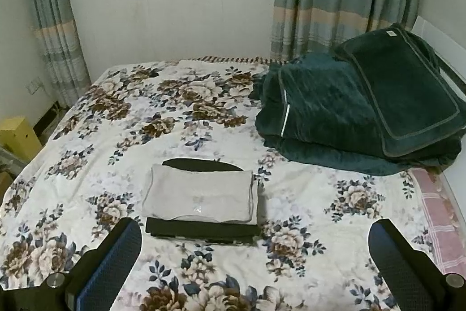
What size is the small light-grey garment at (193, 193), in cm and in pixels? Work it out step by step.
True size ≈ 31.3 cm
Edge pixels: (144, 190), (257, 199)
Apparent size = √((257 - 144)² + (199 - 190)²) = 113 px
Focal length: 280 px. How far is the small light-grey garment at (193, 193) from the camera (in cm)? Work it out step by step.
Depth = focal length × true size / apparent size = 280 × 31.3 / 113 = 77.6 cm
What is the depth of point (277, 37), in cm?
162.6
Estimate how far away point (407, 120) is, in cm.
90.4
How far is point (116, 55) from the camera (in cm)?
190.0
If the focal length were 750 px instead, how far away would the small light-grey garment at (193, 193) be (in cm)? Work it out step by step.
Depth = focal length × true size / apparent size = 750 × 31.3 / 113 = 207.7 cm
